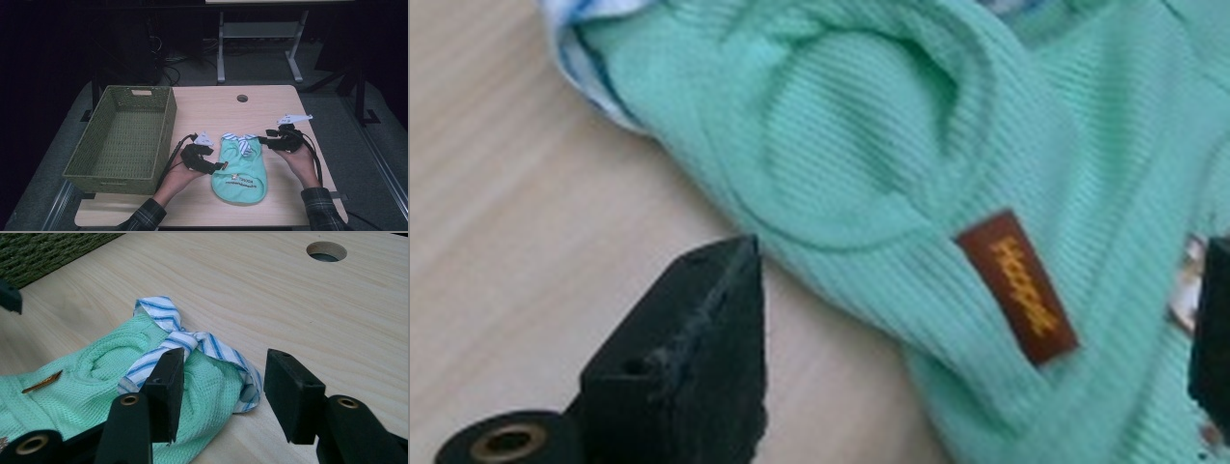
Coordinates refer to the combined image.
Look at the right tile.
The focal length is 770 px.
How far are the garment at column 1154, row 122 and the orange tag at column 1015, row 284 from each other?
5.7 centimetres

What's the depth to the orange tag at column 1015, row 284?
14.6 centimetres

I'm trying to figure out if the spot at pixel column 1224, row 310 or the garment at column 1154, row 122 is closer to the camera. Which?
the spot at pixel column 1224, row 310

